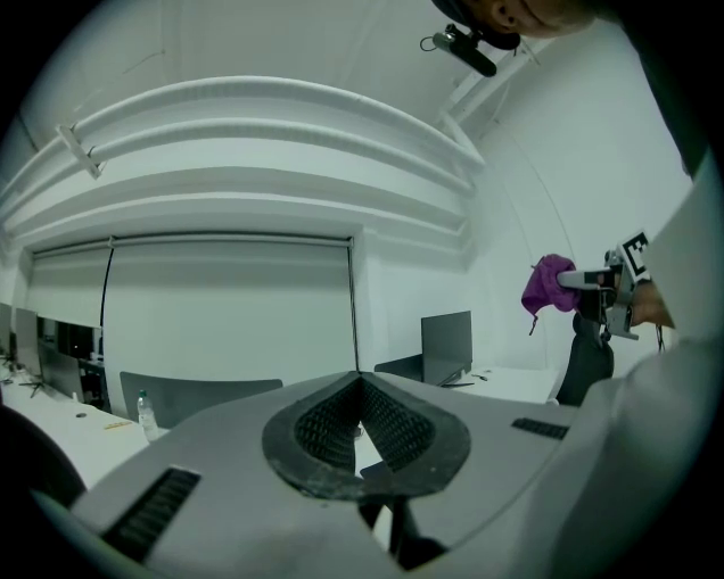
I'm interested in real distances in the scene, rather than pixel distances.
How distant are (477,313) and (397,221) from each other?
990 mm

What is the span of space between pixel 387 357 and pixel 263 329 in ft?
2.259

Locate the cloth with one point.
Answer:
(551,283)

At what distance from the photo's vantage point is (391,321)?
0.961m

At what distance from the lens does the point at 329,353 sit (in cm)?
96.5

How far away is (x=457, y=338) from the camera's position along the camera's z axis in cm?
89.7

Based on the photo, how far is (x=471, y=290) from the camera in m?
1.313

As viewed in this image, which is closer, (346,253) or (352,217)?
(352,217)

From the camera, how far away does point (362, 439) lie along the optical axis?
0.542 m

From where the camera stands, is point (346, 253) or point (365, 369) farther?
point (346, 253)

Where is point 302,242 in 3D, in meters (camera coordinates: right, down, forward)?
(-0.379, -0.297, 1.035)

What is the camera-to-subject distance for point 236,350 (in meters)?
0.764

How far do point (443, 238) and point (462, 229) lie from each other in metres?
0.279

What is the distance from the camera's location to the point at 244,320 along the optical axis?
0.814 m

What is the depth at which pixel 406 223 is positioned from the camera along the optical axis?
1.180 m

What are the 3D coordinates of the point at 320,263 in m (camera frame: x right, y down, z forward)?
(-0.263, -0.166, 1.061)

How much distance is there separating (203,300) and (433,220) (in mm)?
1687

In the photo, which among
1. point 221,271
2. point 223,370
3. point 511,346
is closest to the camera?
point 223,370
